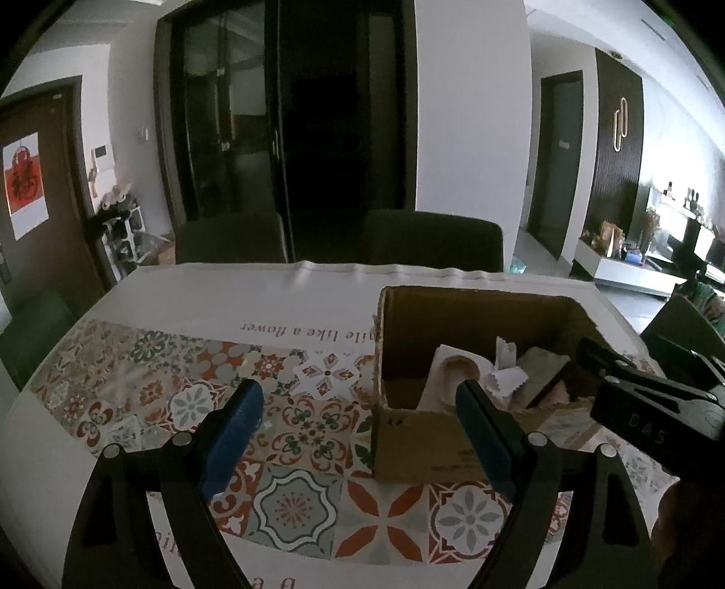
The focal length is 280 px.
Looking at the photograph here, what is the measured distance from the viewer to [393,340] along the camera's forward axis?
31.5 centimetres

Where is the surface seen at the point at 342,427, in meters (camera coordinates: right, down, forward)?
(-0.020, 0.144, 0.315)

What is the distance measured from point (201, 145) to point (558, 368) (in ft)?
6.40

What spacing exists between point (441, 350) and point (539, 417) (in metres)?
0.12

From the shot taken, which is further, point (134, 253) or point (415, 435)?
point (134, 253)

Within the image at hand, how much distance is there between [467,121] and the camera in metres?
1.05

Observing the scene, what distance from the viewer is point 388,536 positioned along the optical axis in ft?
0.67

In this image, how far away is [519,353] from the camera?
0.31m

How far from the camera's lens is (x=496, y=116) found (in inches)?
39.40

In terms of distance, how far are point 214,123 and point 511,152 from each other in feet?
5.55

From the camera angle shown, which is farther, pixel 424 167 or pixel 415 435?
pixel 424 167

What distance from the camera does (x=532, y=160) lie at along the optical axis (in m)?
2.66

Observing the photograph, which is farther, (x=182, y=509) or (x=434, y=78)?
(x=434, y=78)

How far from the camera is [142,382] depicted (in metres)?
0.35

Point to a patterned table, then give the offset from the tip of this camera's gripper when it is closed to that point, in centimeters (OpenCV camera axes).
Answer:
(150, 381), offset (-35.0, 8.7, 22.9)

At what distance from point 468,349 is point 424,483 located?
0.16 m

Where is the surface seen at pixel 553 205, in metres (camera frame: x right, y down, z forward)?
(2.270, -1.210, 2.519)

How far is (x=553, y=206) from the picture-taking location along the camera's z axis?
2516 mm
